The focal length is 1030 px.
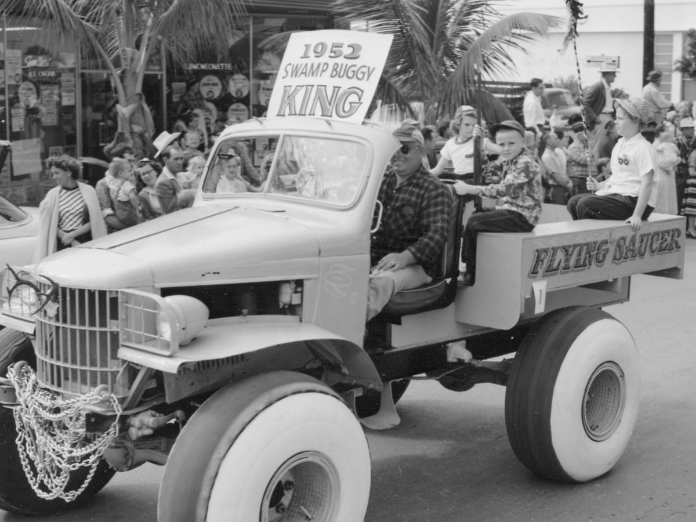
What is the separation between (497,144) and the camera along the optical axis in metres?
6.25

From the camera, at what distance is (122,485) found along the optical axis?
5.73m

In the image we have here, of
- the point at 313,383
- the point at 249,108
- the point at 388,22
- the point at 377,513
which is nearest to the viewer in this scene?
the point at 313,383

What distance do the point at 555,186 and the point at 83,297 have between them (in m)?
10.8

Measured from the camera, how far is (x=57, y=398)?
465 cm

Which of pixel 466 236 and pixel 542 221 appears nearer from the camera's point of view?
pixel 466 236

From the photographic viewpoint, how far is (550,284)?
5.73 metres

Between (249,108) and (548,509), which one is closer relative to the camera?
(548,509)

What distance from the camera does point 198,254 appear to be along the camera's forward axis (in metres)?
4.56

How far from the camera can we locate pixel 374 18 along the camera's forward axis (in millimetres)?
13328

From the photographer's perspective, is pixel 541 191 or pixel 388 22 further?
pixel 388 22

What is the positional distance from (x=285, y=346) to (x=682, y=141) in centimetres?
1348

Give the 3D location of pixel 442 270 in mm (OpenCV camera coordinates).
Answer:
(525, 53, 5738)

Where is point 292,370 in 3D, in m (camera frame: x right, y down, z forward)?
(-0.26, 0.51, 4.78)

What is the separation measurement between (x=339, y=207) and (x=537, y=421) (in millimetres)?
1557

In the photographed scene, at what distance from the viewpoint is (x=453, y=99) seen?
13.4 m

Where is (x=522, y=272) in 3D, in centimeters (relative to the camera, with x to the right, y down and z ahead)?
(94, 6, 553)

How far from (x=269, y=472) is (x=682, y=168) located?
14.3 m

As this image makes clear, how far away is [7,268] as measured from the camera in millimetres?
4922

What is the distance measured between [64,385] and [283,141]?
5.79 ft

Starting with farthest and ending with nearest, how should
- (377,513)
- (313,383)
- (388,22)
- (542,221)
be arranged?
(388,22)
(542,221)
(377,513)
(313,383)

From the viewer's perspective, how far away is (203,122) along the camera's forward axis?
1752cm

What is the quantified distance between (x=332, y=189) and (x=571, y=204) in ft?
7.47
